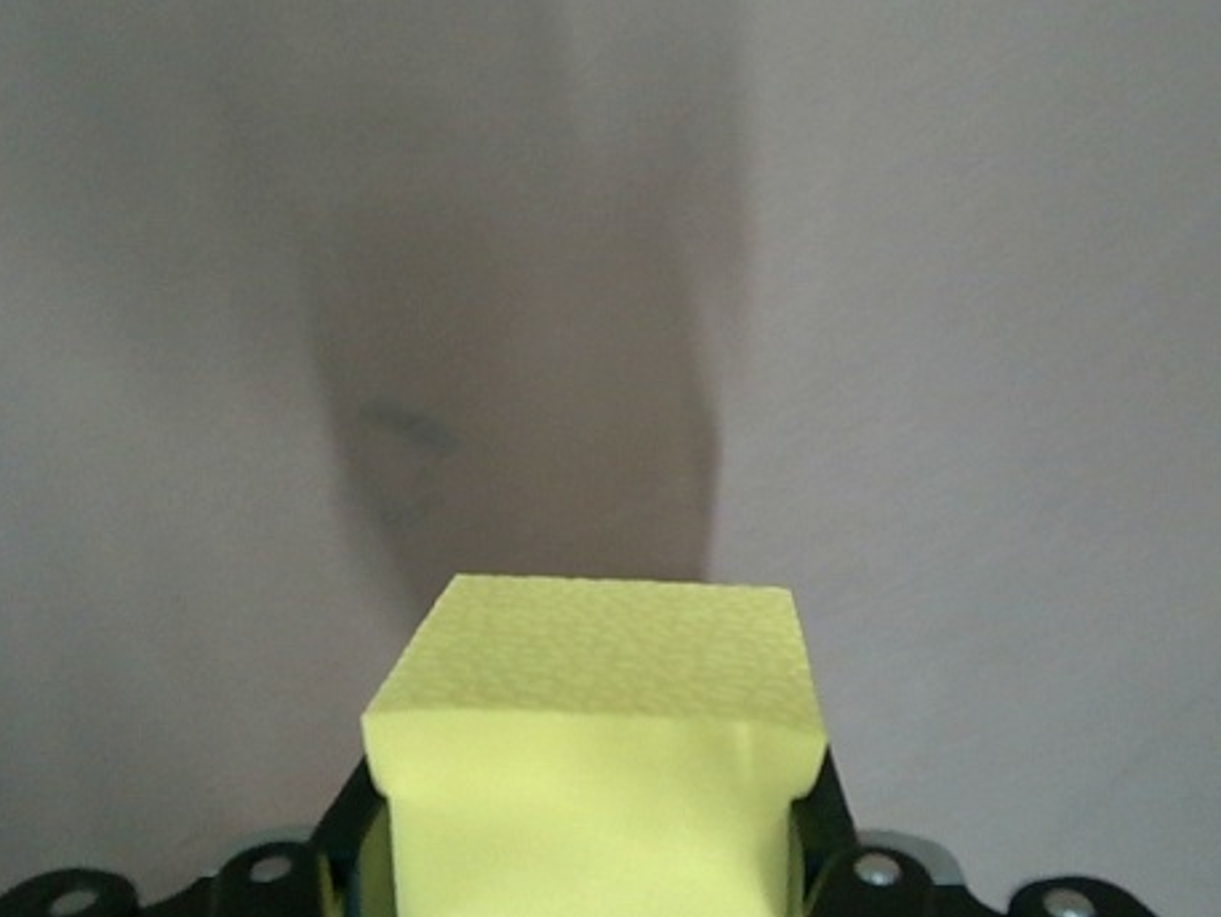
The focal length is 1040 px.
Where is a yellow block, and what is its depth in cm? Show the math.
Location: (595, 750)
Opposite edges: (393, 819), (785, 819)
Apparent size = 785 - 393 = 392 px
Real size ≈ 5.0 cm
Depth = focal length × real size / apparent size = 1040 × 5.0 / 392 = 13.3 cm
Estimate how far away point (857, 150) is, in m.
0.200
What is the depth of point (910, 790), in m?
0.244
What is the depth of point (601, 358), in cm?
21.1
